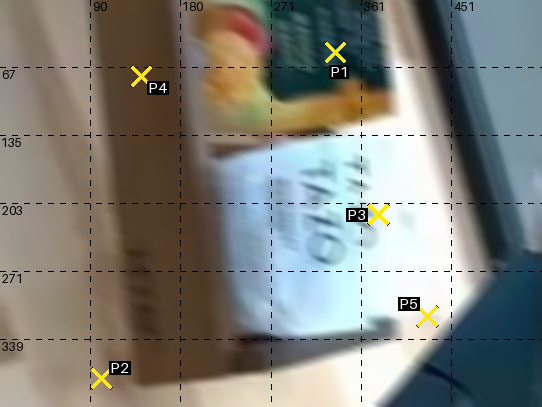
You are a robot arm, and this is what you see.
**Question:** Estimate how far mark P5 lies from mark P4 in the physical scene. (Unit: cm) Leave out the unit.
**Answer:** 20.5

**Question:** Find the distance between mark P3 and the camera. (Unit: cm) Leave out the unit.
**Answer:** 32.2

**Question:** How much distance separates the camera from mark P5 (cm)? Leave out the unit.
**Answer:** 45.7

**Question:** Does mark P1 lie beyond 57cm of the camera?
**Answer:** No

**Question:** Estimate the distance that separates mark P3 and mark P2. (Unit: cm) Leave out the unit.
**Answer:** 11.2

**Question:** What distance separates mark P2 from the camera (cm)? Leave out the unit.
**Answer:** 33.2

